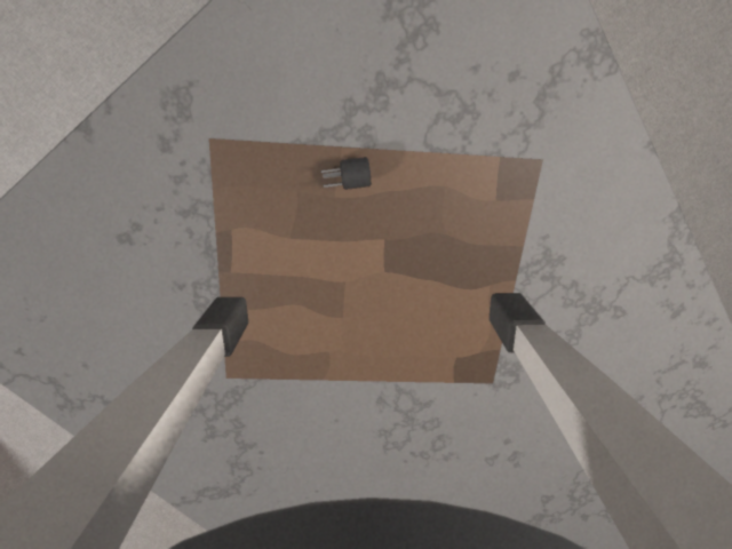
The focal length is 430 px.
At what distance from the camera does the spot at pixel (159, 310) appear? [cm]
Measured from the camera, the spot at pixel (159, 310) is 43.8cm away.
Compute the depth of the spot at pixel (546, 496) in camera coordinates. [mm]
In this image, the depth of the spot at pixel (546, 496) is roughly 580mm.
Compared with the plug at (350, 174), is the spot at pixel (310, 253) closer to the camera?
no
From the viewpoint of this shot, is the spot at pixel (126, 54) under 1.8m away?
yes
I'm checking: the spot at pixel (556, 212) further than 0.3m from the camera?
yes
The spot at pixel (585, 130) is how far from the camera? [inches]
The depth of the spot at pixel (585, 130) is 15.4in.
